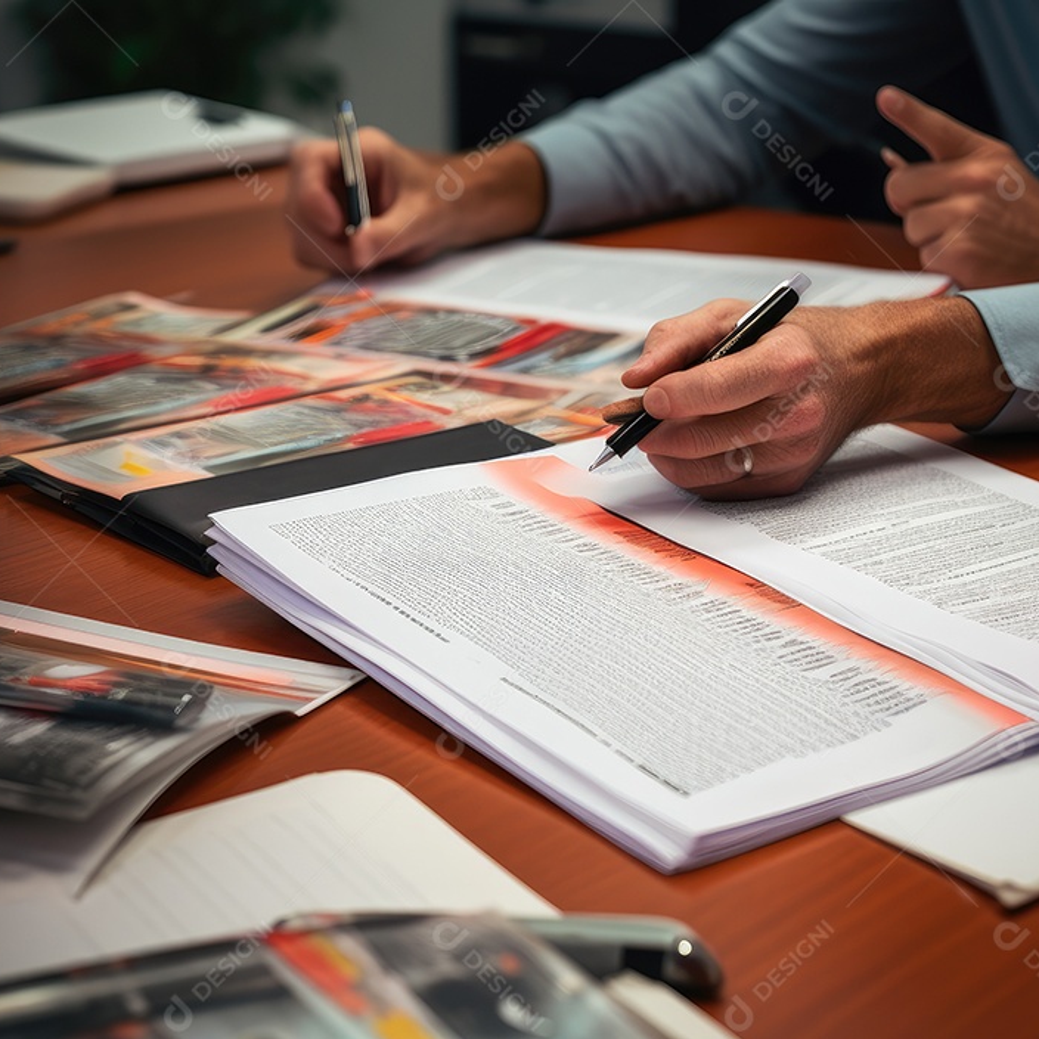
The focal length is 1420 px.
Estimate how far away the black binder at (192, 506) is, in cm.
80.3
